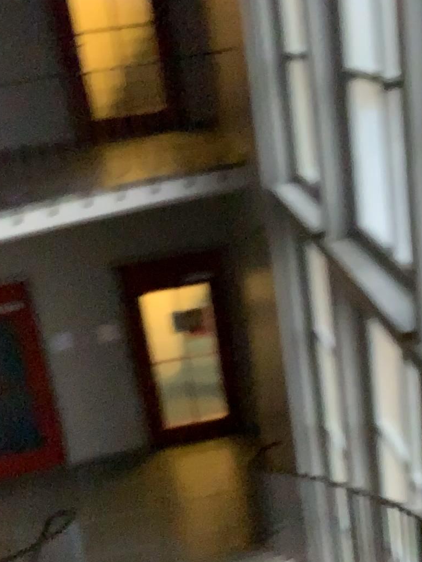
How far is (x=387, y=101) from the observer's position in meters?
4.38

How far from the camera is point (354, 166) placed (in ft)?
15.6

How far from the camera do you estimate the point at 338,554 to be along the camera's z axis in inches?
189

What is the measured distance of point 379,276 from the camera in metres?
3.90

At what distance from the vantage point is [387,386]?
370cm
